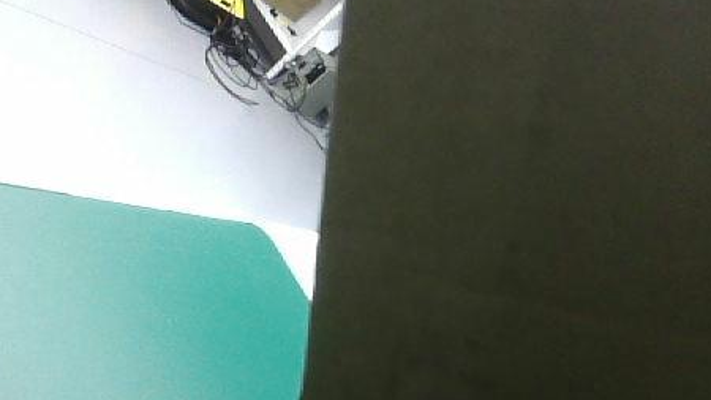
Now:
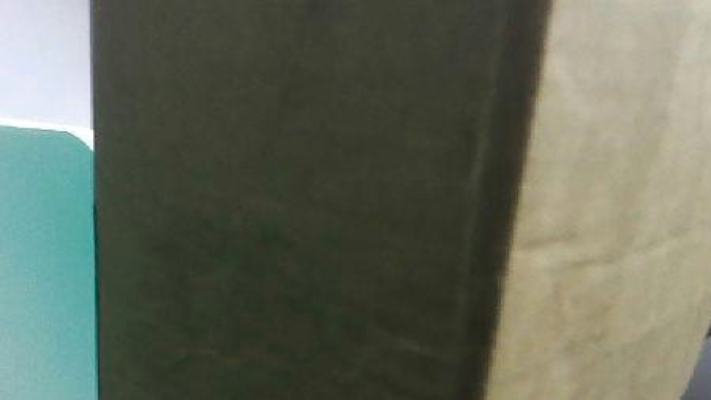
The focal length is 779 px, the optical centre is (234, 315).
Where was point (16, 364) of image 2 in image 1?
out of view
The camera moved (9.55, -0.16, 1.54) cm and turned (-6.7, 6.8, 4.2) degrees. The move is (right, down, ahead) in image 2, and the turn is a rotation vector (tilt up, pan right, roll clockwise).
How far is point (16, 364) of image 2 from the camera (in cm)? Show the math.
In image 1: out of view, so can't triangulate
Depth ≈ 61.3 cm
